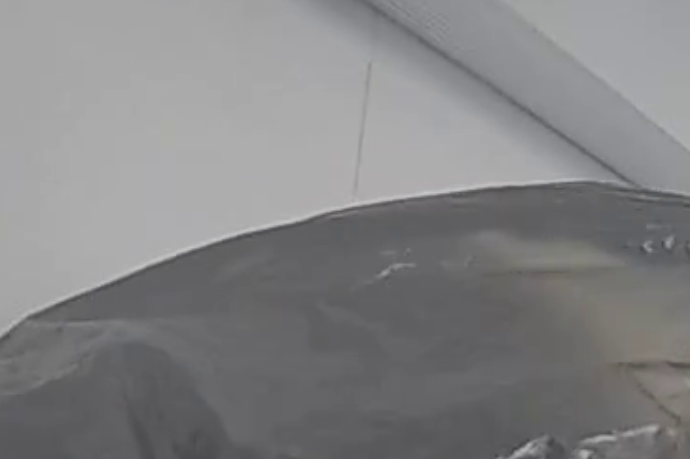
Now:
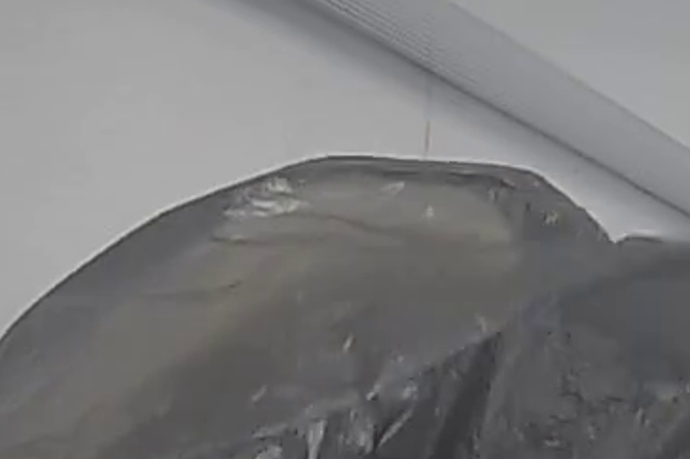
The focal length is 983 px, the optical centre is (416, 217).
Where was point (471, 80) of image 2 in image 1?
[418, 21]
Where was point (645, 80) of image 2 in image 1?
[609, 38]
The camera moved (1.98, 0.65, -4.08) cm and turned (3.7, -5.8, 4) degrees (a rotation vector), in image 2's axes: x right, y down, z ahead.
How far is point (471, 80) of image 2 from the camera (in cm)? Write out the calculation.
Same point in image 1: (418, 21)
Lens distortion: small
With the camera's turn undone = (418, 21) rotated by (-3.7, 5.8, -4) degrees = (506, 82)
Parallax in x = 506 − 471 = 35 px
Pixels from centre = 506 − 416 = 90 px
Depth = (focal length × move right − pixels from centre × move ahead) / parallax = (983 × 1.98 − 90 × (-4.08)) / 35 = (1946.34 − (-367.2)) / 35 = 2313.54 / 35 = 66.1 cm
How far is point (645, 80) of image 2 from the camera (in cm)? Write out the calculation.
Same point in image 1: (609, 38)
Lens distortion: small
With the camera's turn undone = (609, 38) rotated by (-3.7, 5.8, -4) degrees = (701, 83)
Parallax in x = 701 − 645 = 56 px
Pixels from centre = 701 − 416 = 285 px
Depth = (focal length × move right − pixels from centre × move ahead) / parallax = (983 × 1.98 − 285 × (-4.08)) / 56 = (1946.34 − (-1162.8)) / 56 = 3109.14 / 56 = 55.5 cm
